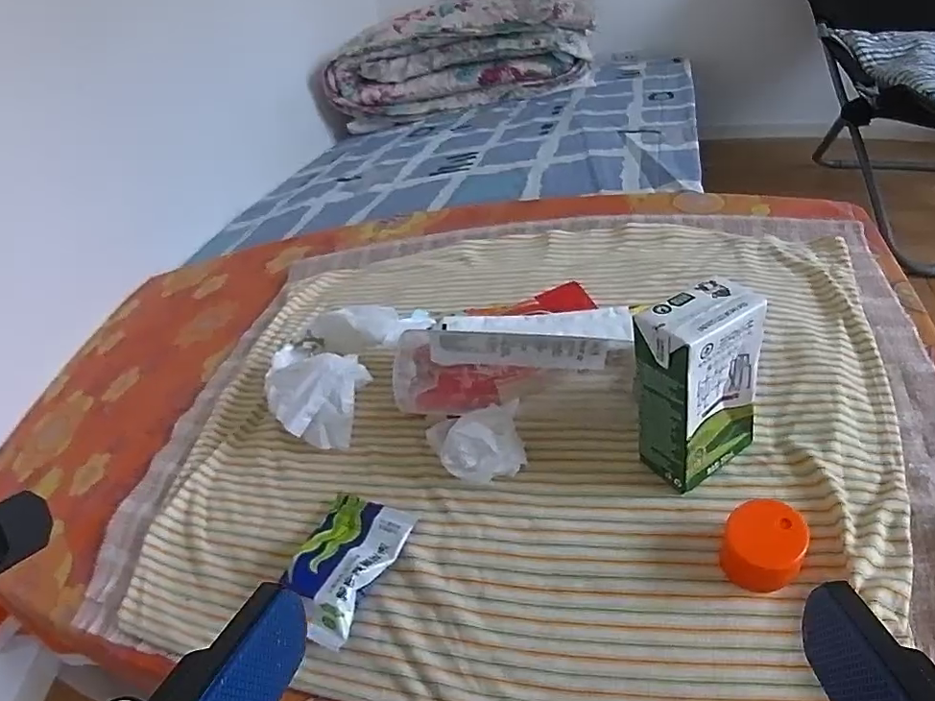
- To move the white plastic bag at (319, 392) farther from the middle of the picture, which way would it have to go, left or right?
- Left
- If this photo were flipped left-to-right, would the orange cap at (762, 545) appear to the right or left of the blue-green snack packet at (349, 565)?
- Left
- Does a push to the right in the image carry the blue-green snack packet at (349, 565) away from or toward the orange cap at (762, 545)?
- Toward
